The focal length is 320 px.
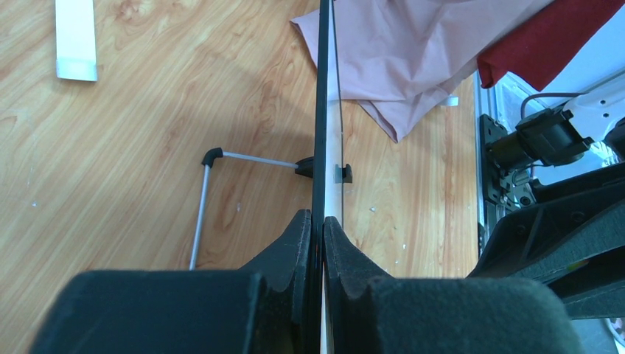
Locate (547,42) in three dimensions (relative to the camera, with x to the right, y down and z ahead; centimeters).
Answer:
(27.8, -16.7, 38.0)

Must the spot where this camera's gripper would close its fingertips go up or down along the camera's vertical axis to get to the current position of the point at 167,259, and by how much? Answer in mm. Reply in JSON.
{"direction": "down", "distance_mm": 51}

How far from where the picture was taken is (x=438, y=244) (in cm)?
44.0

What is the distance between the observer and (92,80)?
0.28 metres

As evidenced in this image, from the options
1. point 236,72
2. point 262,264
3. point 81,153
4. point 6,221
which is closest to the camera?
point 262,264

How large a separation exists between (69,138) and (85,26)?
0.372 feet

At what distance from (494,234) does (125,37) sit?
0.39 metres

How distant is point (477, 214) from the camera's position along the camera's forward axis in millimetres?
508

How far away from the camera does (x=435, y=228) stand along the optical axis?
0.45 m

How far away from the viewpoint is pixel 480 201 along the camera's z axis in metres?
0.53

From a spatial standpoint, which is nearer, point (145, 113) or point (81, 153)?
point (81, 153)

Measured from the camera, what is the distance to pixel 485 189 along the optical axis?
0.54 meters

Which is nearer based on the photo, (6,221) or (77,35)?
(6,221)

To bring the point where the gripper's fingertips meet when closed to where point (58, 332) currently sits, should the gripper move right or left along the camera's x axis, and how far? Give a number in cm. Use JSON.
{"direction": "left", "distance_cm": 2.4}

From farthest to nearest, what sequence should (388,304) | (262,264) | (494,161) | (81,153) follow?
(494,161) → (81,153) → (262,264) → (388,304)

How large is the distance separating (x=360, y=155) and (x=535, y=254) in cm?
29.6

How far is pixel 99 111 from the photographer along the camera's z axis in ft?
0.97

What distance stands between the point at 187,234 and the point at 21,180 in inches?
5.24

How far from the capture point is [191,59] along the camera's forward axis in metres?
0.37

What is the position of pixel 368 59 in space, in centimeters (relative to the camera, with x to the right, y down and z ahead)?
(7.7, -18.2, 47.9)

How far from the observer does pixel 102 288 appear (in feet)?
0.11

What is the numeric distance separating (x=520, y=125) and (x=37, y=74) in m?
0.63

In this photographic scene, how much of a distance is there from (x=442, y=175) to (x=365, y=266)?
46.0 centimetres

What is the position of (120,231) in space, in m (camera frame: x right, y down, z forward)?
(-0.168, 0.043, 0.269)

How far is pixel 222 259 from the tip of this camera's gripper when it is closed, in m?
0.18

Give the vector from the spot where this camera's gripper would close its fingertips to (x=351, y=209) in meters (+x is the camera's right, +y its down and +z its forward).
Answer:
(0.042, 0.017, 0.244)

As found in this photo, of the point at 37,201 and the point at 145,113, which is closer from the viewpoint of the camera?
the point at 37,201
